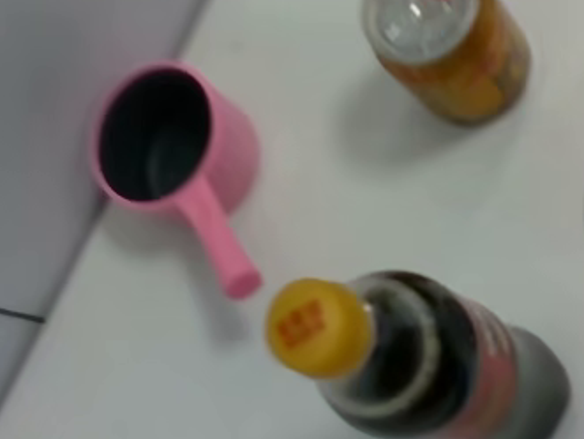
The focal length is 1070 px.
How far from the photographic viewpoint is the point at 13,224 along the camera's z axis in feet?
2.058

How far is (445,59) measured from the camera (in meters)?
0.482

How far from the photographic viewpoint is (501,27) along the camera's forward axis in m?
0.505

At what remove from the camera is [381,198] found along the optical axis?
587mm

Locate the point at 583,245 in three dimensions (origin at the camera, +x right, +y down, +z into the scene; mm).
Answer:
(144, 13, 530)

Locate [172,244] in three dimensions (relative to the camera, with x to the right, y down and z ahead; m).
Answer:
(-0.072, 0.015, 0.647)

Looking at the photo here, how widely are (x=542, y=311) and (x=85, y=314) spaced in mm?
286

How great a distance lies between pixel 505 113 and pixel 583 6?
6.8cm

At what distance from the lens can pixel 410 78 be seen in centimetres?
50.5

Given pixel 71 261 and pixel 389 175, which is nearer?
pixel 389 175

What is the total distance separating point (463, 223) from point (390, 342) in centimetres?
21.5

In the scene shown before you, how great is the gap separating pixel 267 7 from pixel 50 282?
0.217m

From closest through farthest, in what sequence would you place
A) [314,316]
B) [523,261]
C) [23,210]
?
[314,316] → [523,261] → [23,210]

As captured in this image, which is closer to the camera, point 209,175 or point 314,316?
point 314,316

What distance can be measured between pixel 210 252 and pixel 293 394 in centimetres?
9.5

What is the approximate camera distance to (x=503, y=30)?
1.667 feet

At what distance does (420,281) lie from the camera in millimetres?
391

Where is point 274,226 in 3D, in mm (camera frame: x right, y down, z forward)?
(-10, 4, 615)

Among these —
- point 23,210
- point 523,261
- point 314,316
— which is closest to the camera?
point 314,316

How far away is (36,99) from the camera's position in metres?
0.600

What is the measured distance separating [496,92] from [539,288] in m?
0.101

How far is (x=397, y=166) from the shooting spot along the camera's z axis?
1.923ft

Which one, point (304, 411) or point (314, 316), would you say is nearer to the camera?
point (314, 316)
